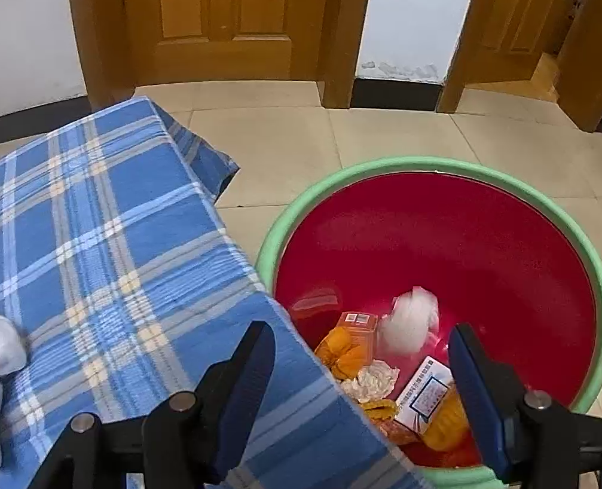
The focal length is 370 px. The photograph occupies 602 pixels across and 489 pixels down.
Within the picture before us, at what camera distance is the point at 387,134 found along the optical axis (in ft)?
3.955

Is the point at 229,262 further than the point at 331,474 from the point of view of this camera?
Yes

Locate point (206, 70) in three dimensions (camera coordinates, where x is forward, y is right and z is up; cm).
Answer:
(134.4, -40.7, 69.1)

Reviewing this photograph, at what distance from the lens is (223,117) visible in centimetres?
123.4

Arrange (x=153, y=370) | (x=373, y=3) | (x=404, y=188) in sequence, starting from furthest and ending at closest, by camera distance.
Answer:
(x=373, y=3), (x=404, y=188), (x=153, y=370)

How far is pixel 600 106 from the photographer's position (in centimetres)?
127.4

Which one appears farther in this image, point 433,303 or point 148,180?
point 433,303

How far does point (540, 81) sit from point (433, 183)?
2.134 metres

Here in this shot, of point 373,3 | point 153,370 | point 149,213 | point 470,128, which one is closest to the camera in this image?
point 153,370

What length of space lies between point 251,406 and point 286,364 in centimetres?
7.2

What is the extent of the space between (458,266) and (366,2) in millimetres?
988

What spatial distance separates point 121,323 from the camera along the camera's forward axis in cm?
17.4

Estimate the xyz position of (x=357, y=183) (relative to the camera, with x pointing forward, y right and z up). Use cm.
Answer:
(27.9, 4.3, 4.7)

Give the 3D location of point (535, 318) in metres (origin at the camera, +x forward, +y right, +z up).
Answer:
(0.271, 0.203, -0.068)

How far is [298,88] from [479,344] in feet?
4.693

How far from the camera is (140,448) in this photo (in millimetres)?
69

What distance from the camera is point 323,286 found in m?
0.350

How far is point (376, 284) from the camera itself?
1.317ft

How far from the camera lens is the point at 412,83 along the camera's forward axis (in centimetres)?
121.9

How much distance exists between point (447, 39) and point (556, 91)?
1.065 metres

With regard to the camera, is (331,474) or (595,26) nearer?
(331,474)

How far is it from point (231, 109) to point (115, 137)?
107.7 centimetres

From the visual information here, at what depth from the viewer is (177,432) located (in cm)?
6.9
